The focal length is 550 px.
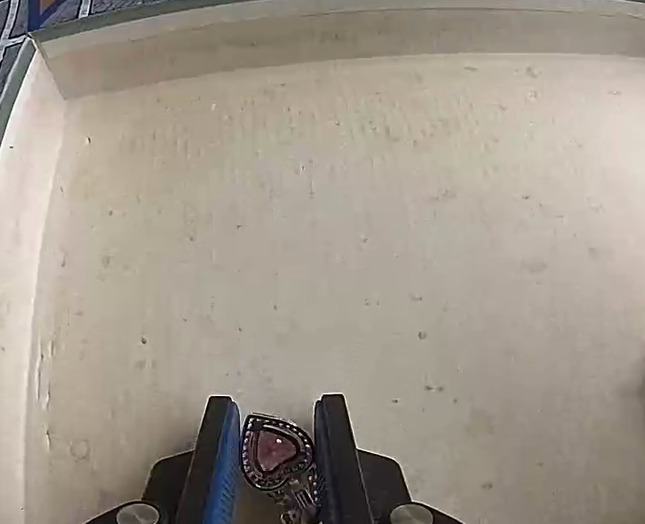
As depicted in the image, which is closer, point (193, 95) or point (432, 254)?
point (432, 254)

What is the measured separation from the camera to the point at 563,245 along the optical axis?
152 mm

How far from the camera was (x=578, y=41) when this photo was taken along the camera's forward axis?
0.187 metres

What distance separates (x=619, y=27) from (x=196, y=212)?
17.6 cm

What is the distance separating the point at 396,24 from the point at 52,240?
0.136m

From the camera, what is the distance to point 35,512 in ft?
0.393

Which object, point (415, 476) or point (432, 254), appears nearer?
point (415, 476)

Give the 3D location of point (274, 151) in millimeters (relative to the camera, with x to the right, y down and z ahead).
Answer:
(-15, -35, 169)

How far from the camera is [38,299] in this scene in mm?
148

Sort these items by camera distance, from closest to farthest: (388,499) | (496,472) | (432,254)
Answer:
(388,499) → (496,472) → (432,254)

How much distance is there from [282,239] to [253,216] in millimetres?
12

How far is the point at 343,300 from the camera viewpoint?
145mm

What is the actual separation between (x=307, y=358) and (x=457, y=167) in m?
0.075

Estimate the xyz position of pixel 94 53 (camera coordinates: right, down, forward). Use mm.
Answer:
(-78, -73, 169)

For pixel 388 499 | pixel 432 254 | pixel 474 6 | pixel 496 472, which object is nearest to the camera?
pixel 388 499

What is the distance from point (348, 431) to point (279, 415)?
0.036m

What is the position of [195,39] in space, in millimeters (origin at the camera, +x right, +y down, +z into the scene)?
(-42, -76, 173)

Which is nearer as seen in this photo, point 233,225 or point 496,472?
point 496,472

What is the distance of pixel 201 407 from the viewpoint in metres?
0.133

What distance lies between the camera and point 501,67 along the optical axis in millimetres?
186

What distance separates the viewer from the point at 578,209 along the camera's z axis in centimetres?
15.8

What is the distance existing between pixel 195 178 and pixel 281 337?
0.059 m

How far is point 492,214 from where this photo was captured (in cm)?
15.7
